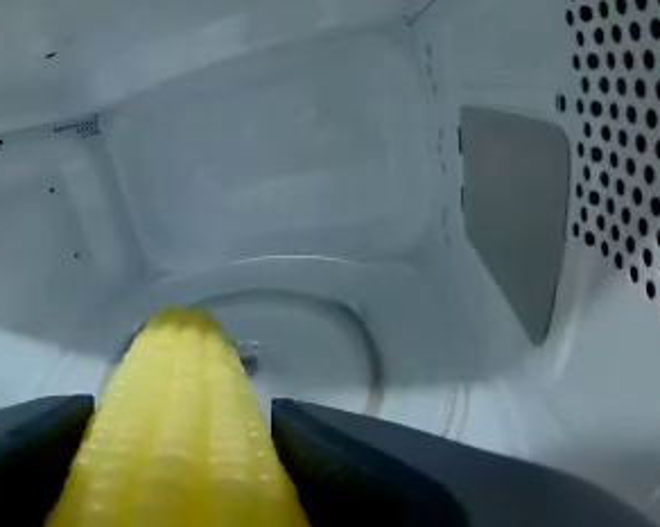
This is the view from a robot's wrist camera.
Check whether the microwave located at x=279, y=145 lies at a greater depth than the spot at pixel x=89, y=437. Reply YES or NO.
YES.
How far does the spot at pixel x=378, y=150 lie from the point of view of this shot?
25.9 cm.
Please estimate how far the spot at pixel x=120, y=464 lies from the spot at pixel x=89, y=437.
1.7 cm.
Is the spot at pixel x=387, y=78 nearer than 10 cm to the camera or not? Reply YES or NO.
NO.
